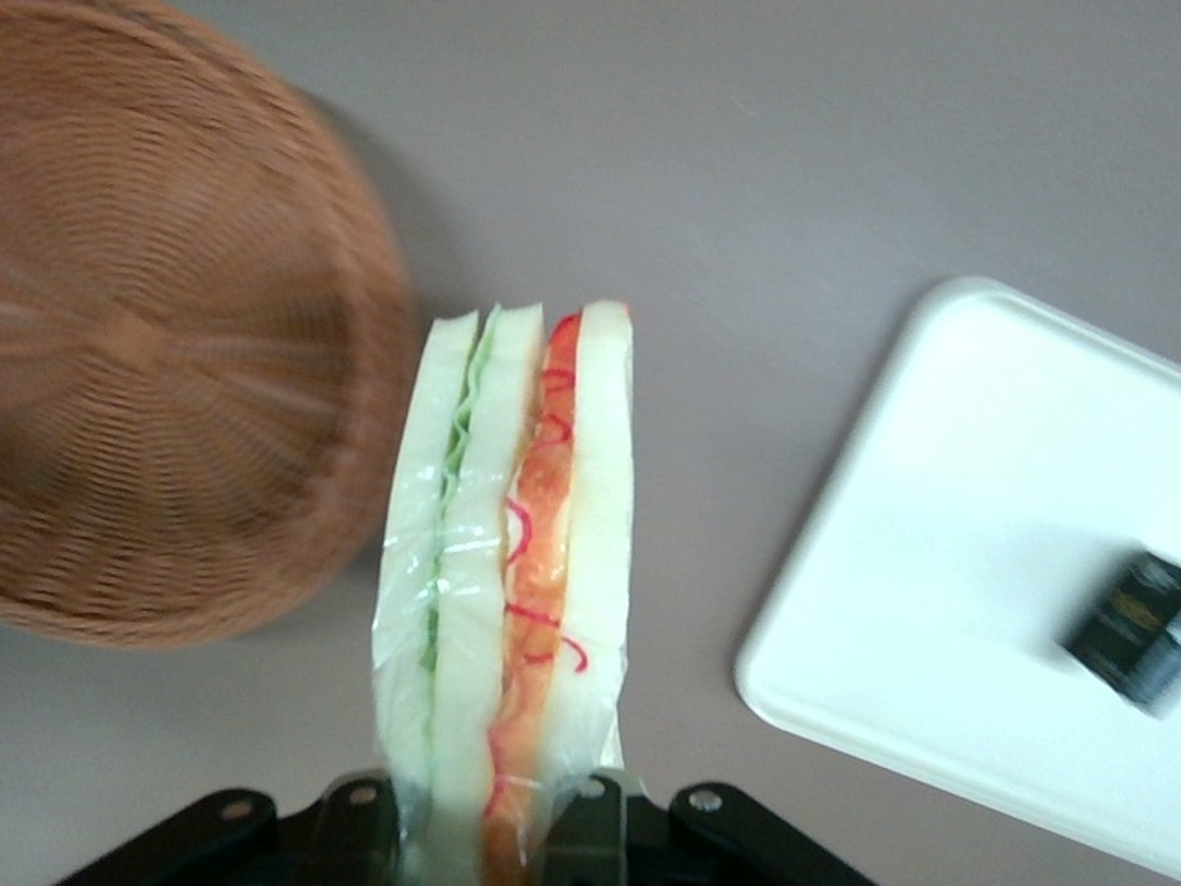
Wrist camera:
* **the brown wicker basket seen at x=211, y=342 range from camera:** 358 mm
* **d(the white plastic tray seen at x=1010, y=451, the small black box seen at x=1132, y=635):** 116 mm
